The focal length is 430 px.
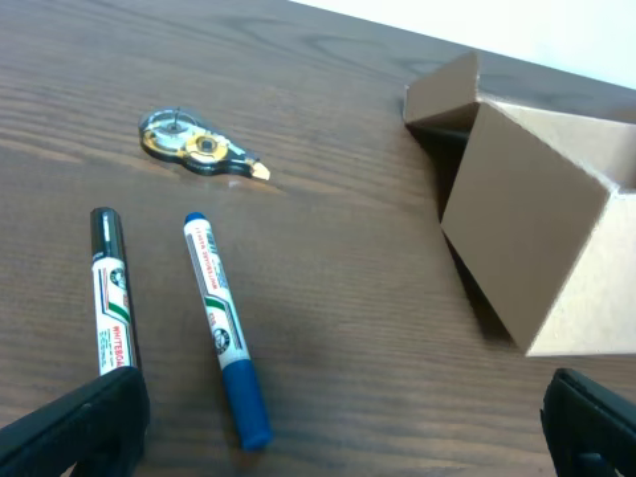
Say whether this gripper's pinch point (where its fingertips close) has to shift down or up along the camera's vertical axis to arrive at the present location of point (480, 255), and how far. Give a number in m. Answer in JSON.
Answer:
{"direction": "up", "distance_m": 0.024}

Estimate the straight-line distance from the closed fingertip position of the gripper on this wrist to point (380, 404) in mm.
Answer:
145

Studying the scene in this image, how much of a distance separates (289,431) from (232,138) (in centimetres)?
22.3

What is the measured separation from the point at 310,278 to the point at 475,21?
0.482 m

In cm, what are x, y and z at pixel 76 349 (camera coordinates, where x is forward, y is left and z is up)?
(21.3, 11.6, -5.3)

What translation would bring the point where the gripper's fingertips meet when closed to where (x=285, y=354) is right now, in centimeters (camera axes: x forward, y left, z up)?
(13.9, 2.2, -2.9)

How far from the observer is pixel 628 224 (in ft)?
0.579

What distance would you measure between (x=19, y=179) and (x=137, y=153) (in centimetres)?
7.1

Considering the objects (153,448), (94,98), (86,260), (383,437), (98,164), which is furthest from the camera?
(94,98)

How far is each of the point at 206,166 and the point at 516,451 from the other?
0.259 metres

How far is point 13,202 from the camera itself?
259 mm

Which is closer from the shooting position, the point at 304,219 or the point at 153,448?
the point at 153,448

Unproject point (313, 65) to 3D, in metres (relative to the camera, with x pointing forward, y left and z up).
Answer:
(0.445, 0.004, 0.178)

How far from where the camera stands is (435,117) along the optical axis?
0.357m

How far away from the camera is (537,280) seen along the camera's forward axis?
0.677ft

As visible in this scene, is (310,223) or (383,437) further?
(310,223)

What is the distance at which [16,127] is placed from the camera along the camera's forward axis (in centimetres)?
29.8

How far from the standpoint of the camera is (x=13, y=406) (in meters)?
0.192

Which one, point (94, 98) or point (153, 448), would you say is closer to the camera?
point (153, 448)

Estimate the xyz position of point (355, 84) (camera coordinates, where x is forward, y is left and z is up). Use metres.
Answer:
(0.441, -0.039, 0.159)

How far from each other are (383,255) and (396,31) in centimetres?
38.8

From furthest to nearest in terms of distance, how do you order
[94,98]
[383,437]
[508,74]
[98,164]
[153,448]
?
[508,74] > [94,98] > [98,164] > [383,437] > [153,448]

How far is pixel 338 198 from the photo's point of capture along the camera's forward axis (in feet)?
1.062

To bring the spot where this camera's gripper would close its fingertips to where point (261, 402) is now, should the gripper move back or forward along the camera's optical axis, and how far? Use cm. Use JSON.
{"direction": "forward", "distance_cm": 10.8}

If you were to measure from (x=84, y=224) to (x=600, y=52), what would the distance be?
686 millimetres

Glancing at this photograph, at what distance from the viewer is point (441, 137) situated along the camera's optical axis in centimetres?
41.1

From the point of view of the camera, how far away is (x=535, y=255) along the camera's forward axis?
208 mm
